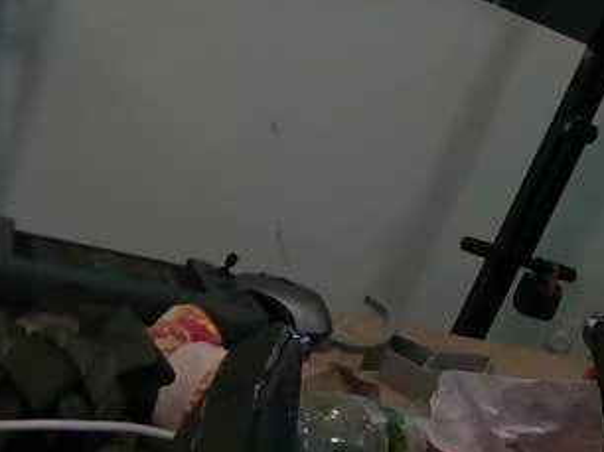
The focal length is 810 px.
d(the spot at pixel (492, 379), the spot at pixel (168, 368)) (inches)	5.4
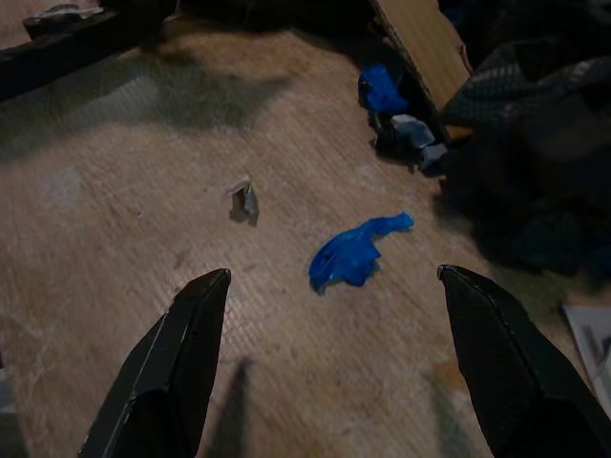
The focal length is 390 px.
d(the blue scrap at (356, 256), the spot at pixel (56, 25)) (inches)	8.5
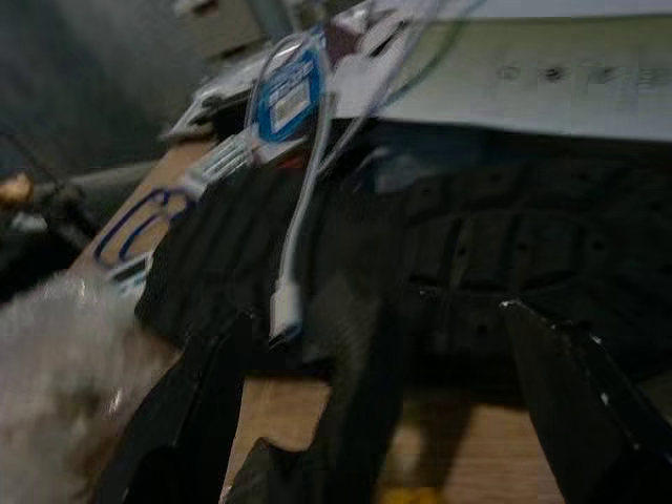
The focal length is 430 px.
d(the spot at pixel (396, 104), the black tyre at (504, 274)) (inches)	4.0
